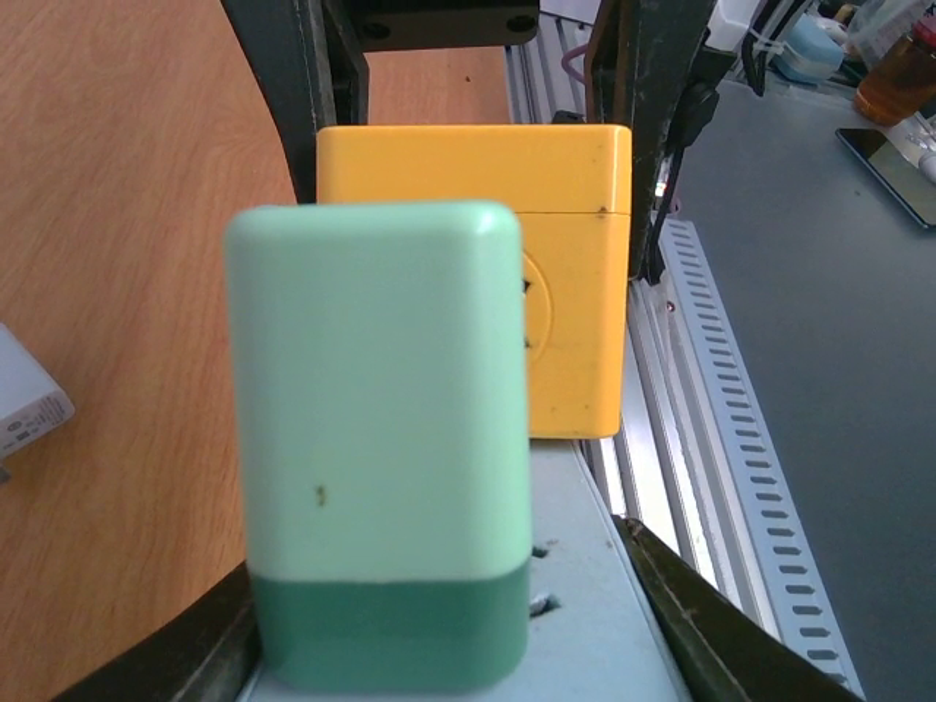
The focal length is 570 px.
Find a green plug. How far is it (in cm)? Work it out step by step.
Pixel: (380, 439)
Endpoints: (241, 454), (526, 441)
Span in the image = √((526 - 241)² + (454 - 441)²) = 285 px
True span ≈ 3.1 cm
Distance = focal length × true span / span in the image = 570 × 3.1 / 285 = 6.2 cm
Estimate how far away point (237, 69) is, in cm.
47.0
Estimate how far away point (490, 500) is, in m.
0.06
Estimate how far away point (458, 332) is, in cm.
6.0
